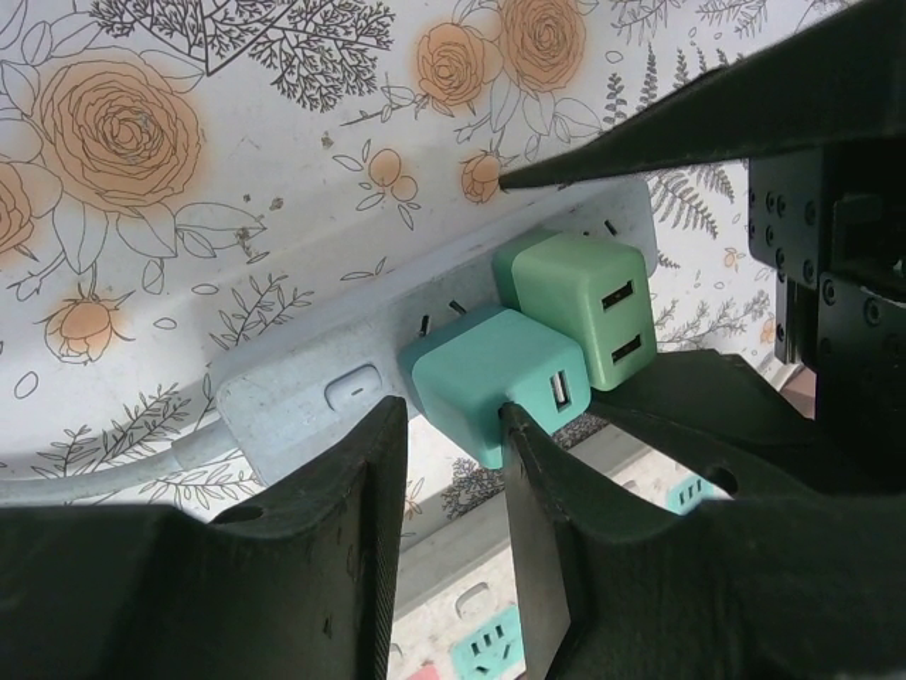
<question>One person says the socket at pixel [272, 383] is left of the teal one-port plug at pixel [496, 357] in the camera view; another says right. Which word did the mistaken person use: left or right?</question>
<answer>right</answer>
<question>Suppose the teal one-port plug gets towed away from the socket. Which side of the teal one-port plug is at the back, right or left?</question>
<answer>left</answer>
